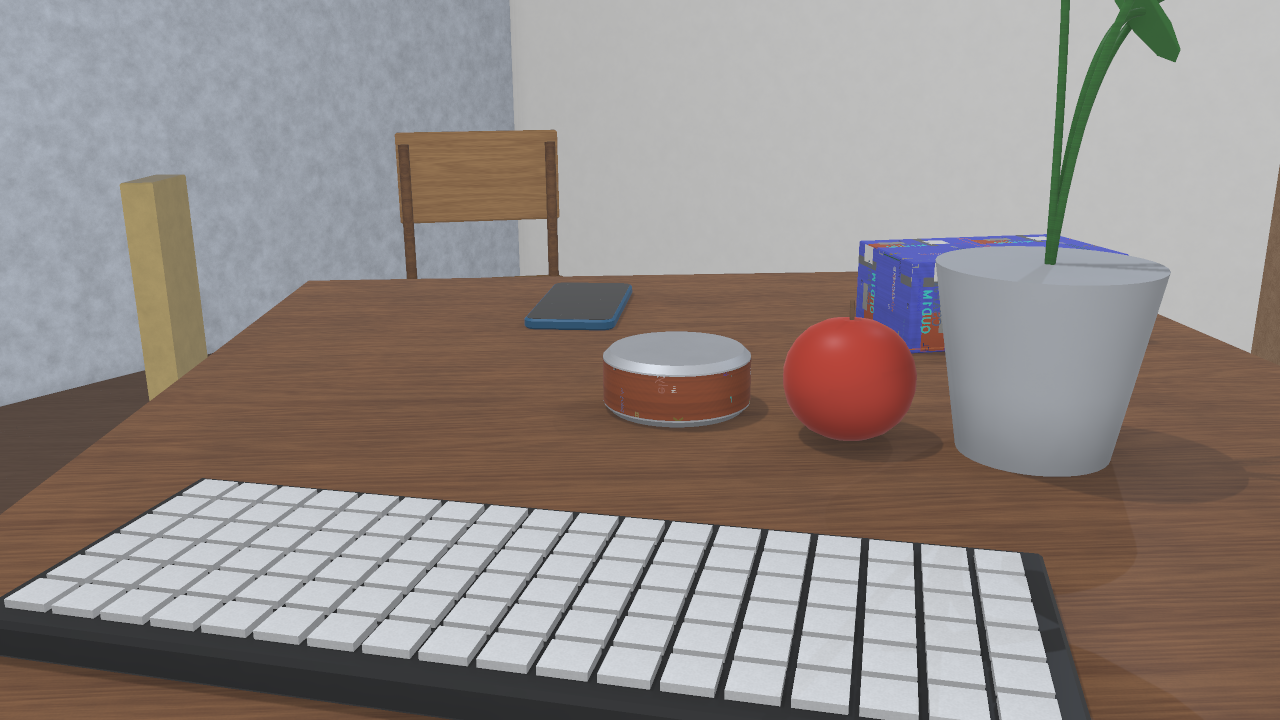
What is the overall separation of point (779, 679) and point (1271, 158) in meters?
3.793

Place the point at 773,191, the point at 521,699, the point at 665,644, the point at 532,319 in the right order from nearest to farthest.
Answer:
the point at 521,699, the point at 665,644, the point at 532,319, the point at 773,191

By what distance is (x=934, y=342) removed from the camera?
71.9 cm

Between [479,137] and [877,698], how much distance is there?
2.583 meters

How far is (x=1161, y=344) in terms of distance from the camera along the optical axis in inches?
29.04

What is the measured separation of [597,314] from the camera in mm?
804

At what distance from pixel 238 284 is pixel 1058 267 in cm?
385.1

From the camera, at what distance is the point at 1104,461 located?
50.8cm

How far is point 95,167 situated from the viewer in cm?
342.9

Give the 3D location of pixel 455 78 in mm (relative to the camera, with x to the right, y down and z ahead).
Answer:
(-834, -1273, 4742)

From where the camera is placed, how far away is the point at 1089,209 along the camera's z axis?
376.6cm

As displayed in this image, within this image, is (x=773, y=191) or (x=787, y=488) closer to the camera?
(x=787, y=488)

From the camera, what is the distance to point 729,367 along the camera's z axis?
572 mm

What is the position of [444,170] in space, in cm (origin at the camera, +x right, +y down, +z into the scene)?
(-51.2, -49.6, 274.5)

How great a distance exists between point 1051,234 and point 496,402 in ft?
1.040

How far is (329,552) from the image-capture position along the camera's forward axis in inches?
15.34

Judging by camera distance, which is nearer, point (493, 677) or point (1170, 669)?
point (493, 677)
